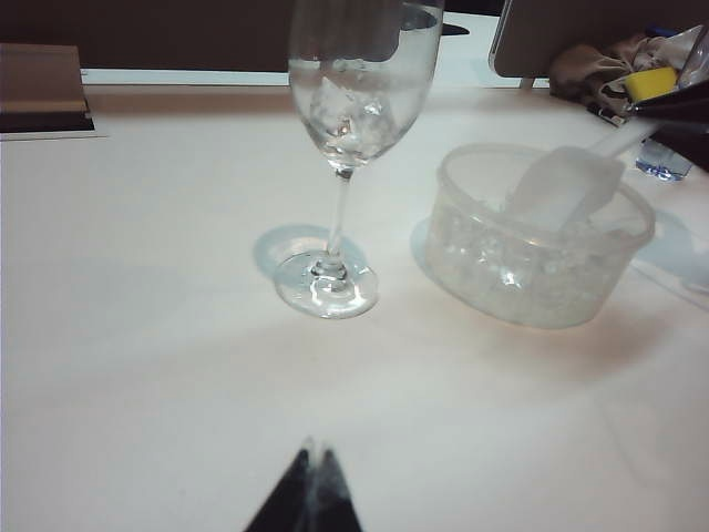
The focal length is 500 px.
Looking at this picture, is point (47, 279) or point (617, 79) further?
point (617, 79)

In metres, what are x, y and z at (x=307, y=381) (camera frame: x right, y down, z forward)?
(-0.032, 0.064, 0.280)

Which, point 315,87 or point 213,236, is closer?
point 315,87

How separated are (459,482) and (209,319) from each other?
0.170 m

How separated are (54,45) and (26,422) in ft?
1.426

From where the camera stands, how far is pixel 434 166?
0.545 metres

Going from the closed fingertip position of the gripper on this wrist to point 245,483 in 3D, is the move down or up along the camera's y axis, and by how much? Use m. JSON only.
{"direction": "down", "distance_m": 0.060}

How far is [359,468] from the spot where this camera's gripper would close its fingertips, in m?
0.159

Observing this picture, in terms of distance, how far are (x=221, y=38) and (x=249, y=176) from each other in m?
0.262

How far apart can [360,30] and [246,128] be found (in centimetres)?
34.6

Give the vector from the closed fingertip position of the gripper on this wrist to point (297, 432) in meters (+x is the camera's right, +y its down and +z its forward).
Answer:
(-0.024, 0.045, 0.158)

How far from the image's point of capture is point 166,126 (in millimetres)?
526

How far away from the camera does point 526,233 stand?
1.025 ft

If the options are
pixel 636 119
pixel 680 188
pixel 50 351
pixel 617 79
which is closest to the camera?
pixel 50 351

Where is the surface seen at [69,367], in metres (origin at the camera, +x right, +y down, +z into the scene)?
(-0.154, 0.052, 0.264)

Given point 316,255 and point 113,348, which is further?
point 316,255

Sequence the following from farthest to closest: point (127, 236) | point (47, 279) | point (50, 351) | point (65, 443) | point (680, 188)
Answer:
1. point (680, 188)
2. point (127, 236)
3. point (47, 279)
4. point (50, 351)
5. point (65, 443)

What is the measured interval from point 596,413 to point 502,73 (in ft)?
2.410

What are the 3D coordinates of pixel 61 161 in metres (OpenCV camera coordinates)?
(-0.261, -0.091, 0.436)

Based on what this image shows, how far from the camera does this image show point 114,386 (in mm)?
259

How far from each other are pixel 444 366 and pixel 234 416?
12.6cm

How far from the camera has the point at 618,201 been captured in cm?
38.6

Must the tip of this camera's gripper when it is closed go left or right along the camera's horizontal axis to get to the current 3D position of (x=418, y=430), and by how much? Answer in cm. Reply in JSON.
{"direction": "right", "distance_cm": 3.8}

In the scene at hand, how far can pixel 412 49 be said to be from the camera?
245 mm

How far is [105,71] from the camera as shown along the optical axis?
587 millimetres

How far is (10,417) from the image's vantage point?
236 millimetres

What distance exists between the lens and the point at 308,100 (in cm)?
25.9
